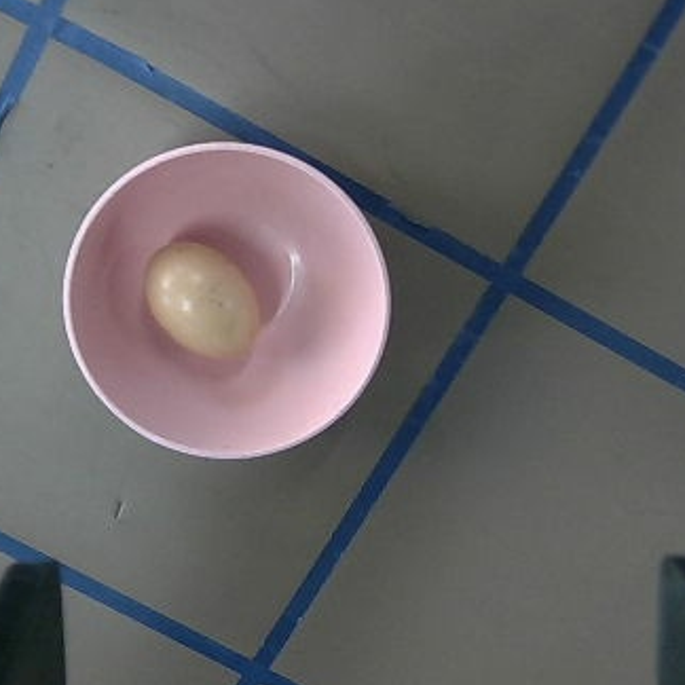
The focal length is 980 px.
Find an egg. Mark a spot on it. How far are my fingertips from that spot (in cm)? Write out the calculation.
Where the fingertips would meet: pixel (353, 582), depth ≈ 16.0 cm
Egg: pixel (199, 297), depth ≈ 42.4 cm
Ahead = object depth - fingertip depth = 42.4 - 16.0 = 26.4 cm
Right of the fingertips ≈ -4.7 cm
Down from the fingertips ≈ -2.8 cm
Total distance = √(ahead² + right² + down²) = √(26.4² + (-4.7)² + (-2.8)²) = 27.0 cm
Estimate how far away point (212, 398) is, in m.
0.452
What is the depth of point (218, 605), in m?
0.492
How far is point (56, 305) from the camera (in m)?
0.465
